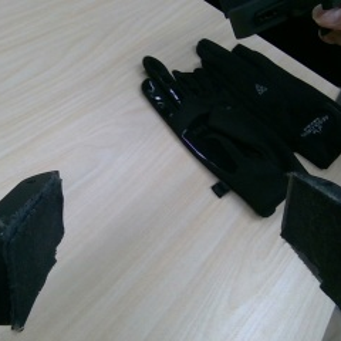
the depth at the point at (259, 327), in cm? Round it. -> 24 cm
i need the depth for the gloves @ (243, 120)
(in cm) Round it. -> 34 cm
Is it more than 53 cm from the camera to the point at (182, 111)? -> no
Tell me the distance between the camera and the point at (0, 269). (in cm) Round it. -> 6 cm
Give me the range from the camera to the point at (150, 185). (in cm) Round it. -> 28 cm
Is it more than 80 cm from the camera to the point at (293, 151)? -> no
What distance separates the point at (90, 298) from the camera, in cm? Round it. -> 21 cm
